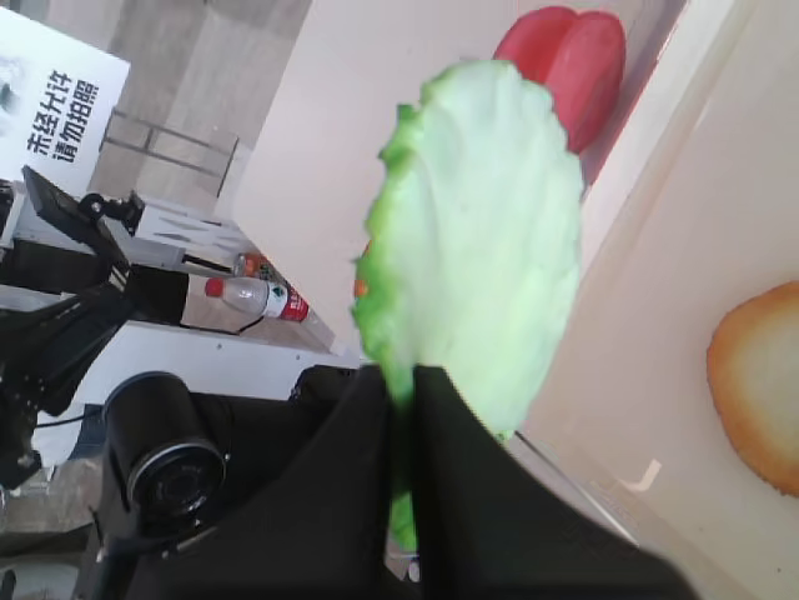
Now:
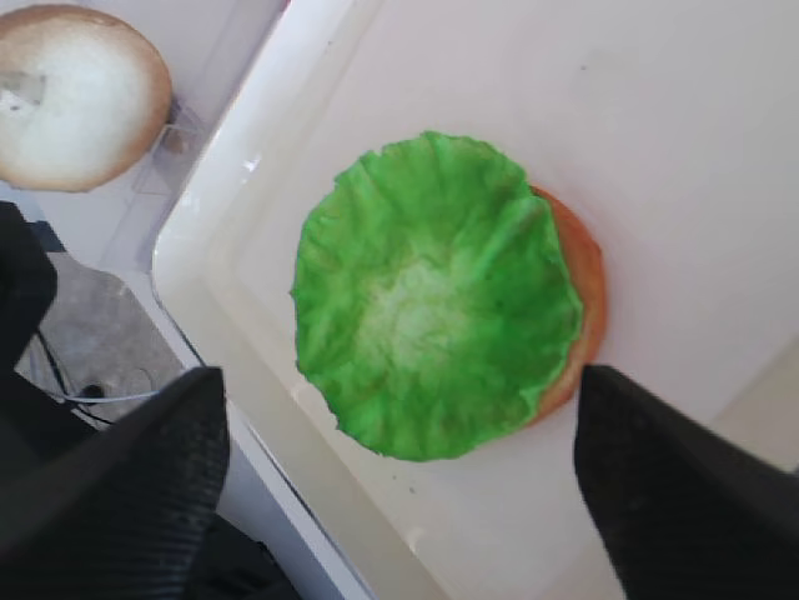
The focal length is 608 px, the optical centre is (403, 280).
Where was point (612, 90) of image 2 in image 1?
out of view
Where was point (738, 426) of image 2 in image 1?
out of view
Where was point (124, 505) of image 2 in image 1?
on the gripper
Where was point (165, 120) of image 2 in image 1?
hidden
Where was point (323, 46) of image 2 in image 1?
[626, 201]
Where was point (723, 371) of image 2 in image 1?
out of view
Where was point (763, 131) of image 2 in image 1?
out of view
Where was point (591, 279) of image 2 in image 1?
out of view
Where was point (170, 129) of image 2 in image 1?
hidden
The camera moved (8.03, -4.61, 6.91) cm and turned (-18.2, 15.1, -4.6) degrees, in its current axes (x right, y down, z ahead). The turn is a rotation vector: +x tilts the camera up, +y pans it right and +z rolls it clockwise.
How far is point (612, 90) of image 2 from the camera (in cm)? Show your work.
In image 1: out of view, so can't triangulate
Estimated depth ≈ 21.7 cm
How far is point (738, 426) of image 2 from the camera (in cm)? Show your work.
In image 1: out of view, so can't triangulate
Estimated depth ≈ 19.6 cm
